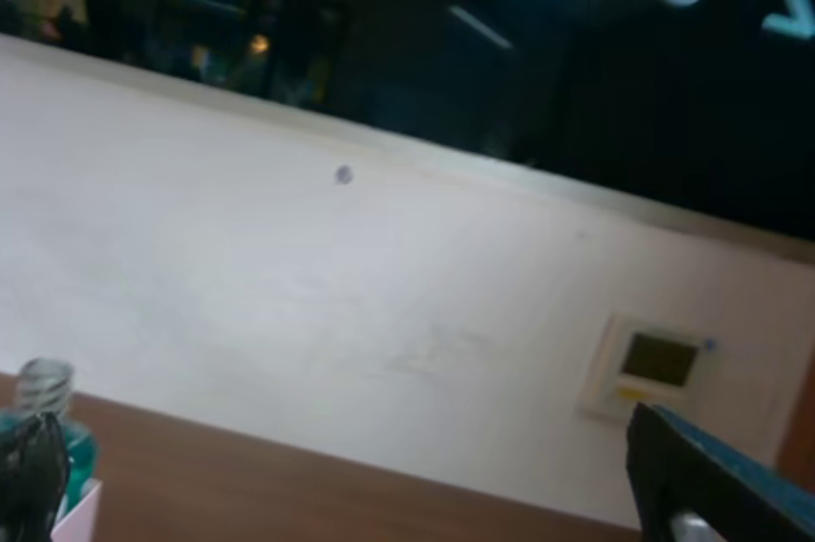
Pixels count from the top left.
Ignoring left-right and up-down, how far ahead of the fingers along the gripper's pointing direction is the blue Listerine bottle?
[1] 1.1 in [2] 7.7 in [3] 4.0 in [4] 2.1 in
2
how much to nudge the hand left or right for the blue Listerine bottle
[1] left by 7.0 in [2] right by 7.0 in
1
